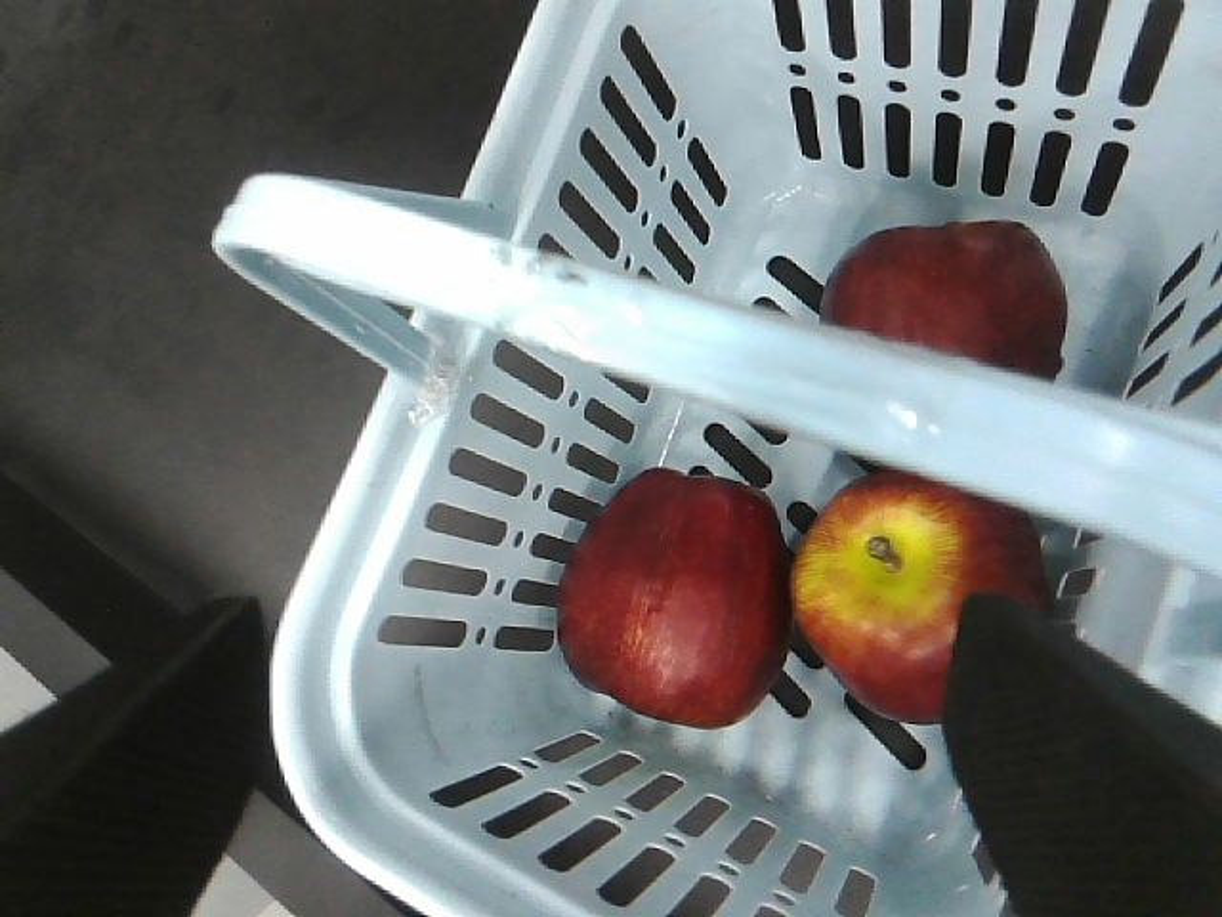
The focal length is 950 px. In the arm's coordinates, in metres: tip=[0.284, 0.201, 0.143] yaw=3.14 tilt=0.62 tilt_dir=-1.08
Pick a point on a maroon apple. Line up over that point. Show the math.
Maroon apple: pixel (673, 598)
Spot straight below the gripper: (790, 628)
Offset right in the image ~ -0.034 m
Offset up in the image ~ 0.009 m
Image right, in the arm's axes = (cos(yaw), sin(yaw)) = (cos(3.14), sin(3.14)) = (-1.000, 0.002)
Image up, in the arm's axes = (-sin(yaw), cos(yaw)) = (-0.002, -1.000)
Move = offset right * image right + offset up * image up = -0.034 * (-1.000, 0.002) + 0.009 * (-0.002, -1.000) = (0.034, -0.009) m
Target = tip + move = (0.284, 0.201) + (0.034, -0.009) = (0.318, 0.192) m
Distance to move = sqrt(0.034**2 + (-0.009)**2) = 0.035 m
Lined up already (within 0.02 m)? 0.035 >= 0.02, so no
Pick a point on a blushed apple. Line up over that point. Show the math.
Blushed apple: pixel (907, 583)
Spot straight below the gripper: (790, 628)
Offset right in the image ~ 0.037 m
Offset up in the image ~ 0.015 m
Image right, in the arm's axes = (cos(yaw), sin(yaw)) = (cos(3.14), sin(3.14)) = (-1.000, 0.002)
Image up, in the arm's axes = (-sin(yaw), cos(yaw)) = (-0.002, -1.000)
Move = offset right * image right + offset up * image up = 0.037 * (-1.000, 0.002) + 0.015 * (-0.002, -1.000) = (-0.037, -0.015) m
Target = tip + move = (0.284, 0.201) + (-0.037, -0.015) = (0.247, 0.186) m
Distance to move = sqrt((-0.037)**2 + (-0.015)**2) = 0.040 m
Lined up already (within 0.02 m)? 0.040 >= 0.02, so no
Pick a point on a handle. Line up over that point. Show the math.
Handle: pixel (669, 325)
Spot straight below the gripper: (790, 628)
Offset right in the image ~ 0.006 m (measured parallel to the ground, though from here the point appears left of the landing spot)
Offset up in the image ~ 0.047 m
Image right, in the arm's axes = (cos(yaw), sin(yaw)) = (cos(3.14), sin(3.14)) = (-1.000, 0.002)
Image up, in the arm's axes = (-sin(yaw), cos(yaw)) = (-0.002, -1.000)
Move = offset right * image right + offset up * image up = 0.006 * (-1.000, 0.002) + 0.047 * (-0.002, -1.000) = (-0.006, -0.047) m
Target = tip + move = (0.284, 0.201) + (-0.006, -0.047) = (0.278, 0.154) m
Distance to move = sqrt((-0.006)**2 + (-0.047)**2) = 0.047 m
Lined up already (within 0.02 m)? 0.047 >= 0.02, so no
